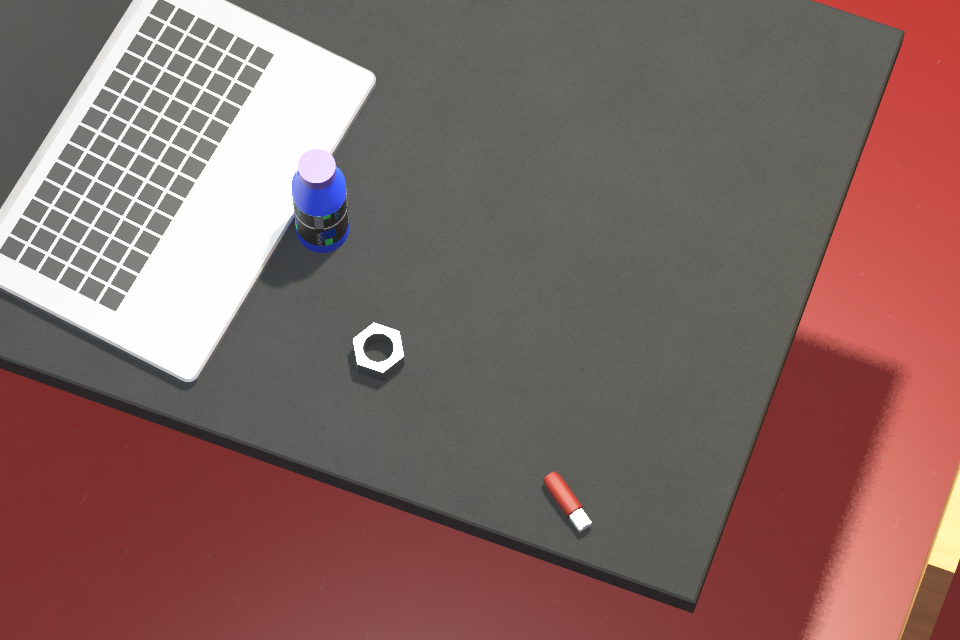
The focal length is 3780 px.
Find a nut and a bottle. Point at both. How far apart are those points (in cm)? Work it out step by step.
Nut: pixel (373, 337), depth ≈ 306.9 cm
Bottle: pixel (320, 202), depth ≈ 302.2 cm
Difference across the image ≈ 11.6 cm
Depth difference = 306.9 − 302.2 = 4.7 cm
Total distance = √(difference across the image² + depth difference²) = √(11.6² + 4.7²) = 12.5 cm
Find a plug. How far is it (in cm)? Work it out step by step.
Pixel: (566, 501)
Edge pixels: (548, 474), (585, 527)
Span in pixels = √((585 − 548)² + (527 − 474)²) = 65 px
True span ≈ 5.3 cm
Distance = focal length × true span / span in pixels = 3780 × 5.3 / 65 = 308.2 cm
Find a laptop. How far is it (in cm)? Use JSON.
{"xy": [155, 163], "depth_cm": 312.7}
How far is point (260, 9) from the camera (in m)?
3.193
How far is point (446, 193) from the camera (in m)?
3.131
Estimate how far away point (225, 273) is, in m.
3.091
